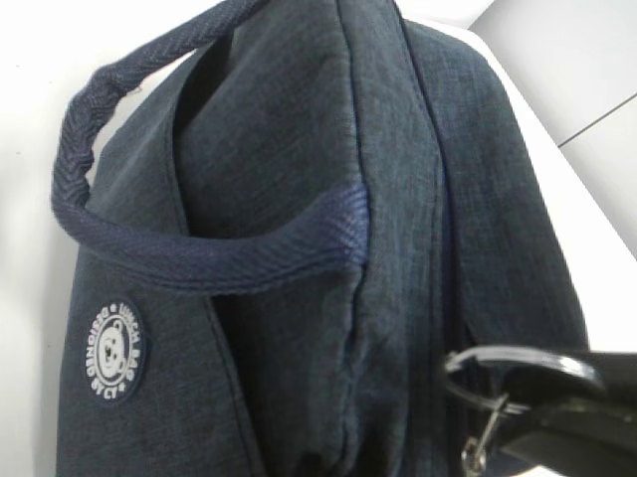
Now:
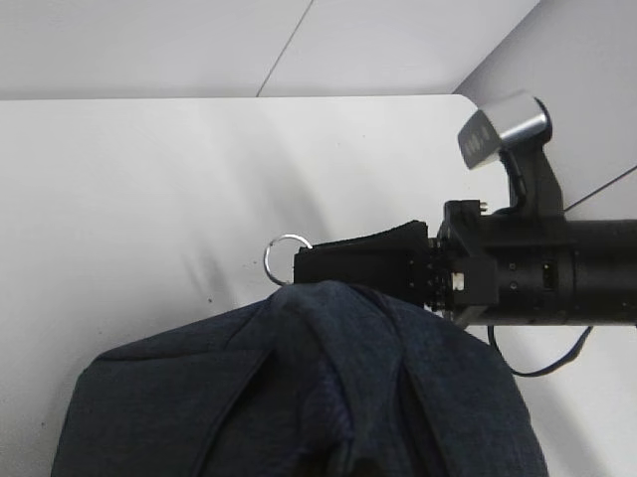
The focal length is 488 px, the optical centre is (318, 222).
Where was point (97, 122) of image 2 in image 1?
out of view
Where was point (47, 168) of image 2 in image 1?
out of view
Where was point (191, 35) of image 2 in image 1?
out of view
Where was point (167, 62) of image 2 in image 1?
out of view
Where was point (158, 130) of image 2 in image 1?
out of view
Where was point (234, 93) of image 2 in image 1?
out of view
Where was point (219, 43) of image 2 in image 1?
out of view
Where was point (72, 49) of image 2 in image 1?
out of view
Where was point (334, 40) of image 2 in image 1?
out of view
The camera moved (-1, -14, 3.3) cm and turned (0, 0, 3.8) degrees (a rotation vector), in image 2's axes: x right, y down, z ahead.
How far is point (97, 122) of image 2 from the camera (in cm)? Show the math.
Match in image 1: out of view, so can't triangulate
Estimated depth: about 40.3 cm
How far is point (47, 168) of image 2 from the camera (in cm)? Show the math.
Match in image 1: out of view, so can't triangulate
Estimated depth: about 36.6 cm
